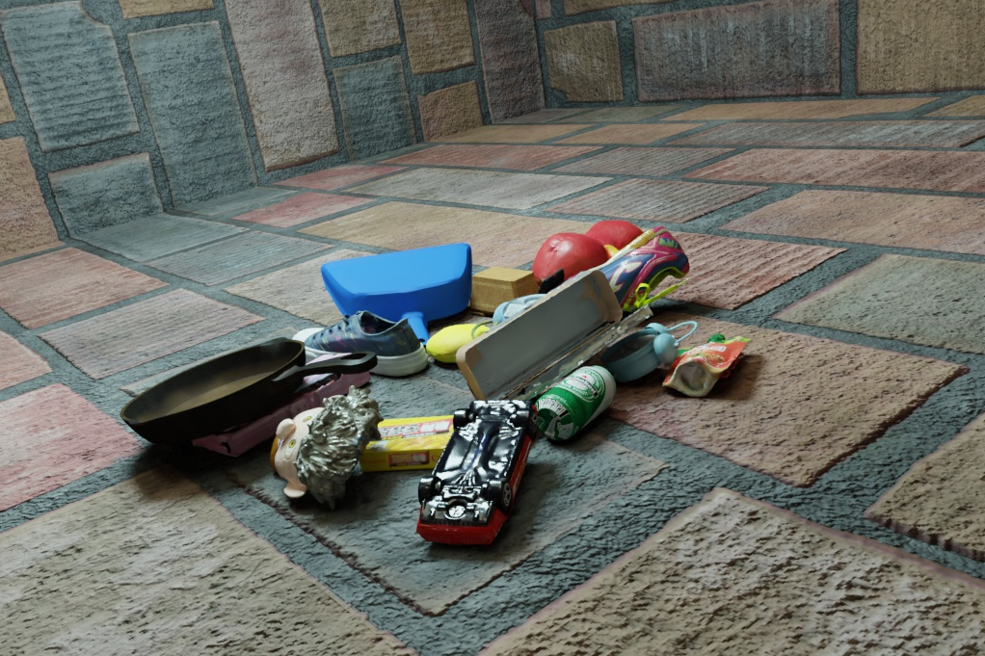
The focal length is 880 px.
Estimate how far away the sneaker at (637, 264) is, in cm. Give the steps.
Opposite edges: (612, 291), (681, 246)
Real span across the view ≈ 11.3 cm
Apparent span = √((681 - 612)² + (291 - 246)²) = 82 px
Depth = focal length · real span / apparent span = 880 · 11.3 / 82 = 121.3 cm
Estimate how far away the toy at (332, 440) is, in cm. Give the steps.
Opposite edges: (332, 395), (332, 508)
Real span across the view ≈ 11.8 cm
Apparent span = 508 - 395 = 113 px
Depth = focal length · real span / apparent span = 880 · 11.8 / 113 = 91.9 cm
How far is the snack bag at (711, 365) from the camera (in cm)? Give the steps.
Opposite edges: (740, 337), (683, 394)
Real span across the view ≈ 9.4 cm
Apparent span = √((740 - 683)² + (394 - 337)²) = 81 px
Depth = focal length · real span / apparent span = 880 · 9.4 / 81 = 102.1 cm
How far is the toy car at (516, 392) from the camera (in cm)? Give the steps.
Opposite edges: (467, 385), (543, 391)
Real span across the view ≈ 9.3 cm
Apparent span = √((543 - 467)² + (391 - 385)²) = 76 px
Depth = focal length · real span / apparent span = 880 · 9.3 / 76 = 107.7 cm
